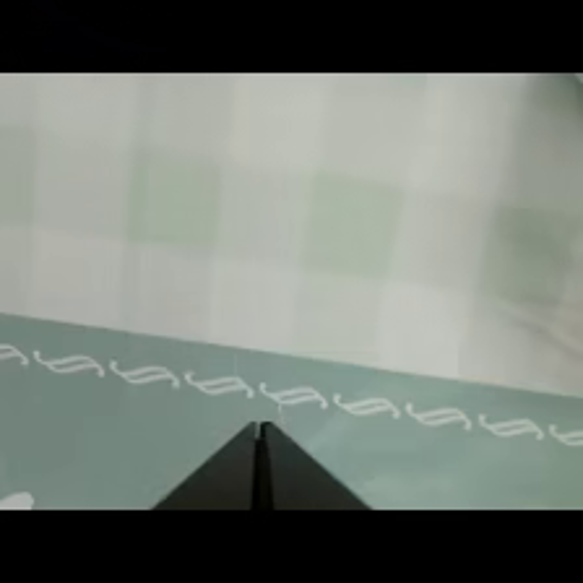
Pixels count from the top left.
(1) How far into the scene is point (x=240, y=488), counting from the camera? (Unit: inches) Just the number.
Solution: 5.6
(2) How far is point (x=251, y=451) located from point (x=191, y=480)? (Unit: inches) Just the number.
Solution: 1.0
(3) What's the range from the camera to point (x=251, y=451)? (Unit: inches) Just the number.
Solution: 6.6
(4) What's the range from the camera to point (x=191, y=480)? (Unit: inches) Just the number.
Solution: 5.8
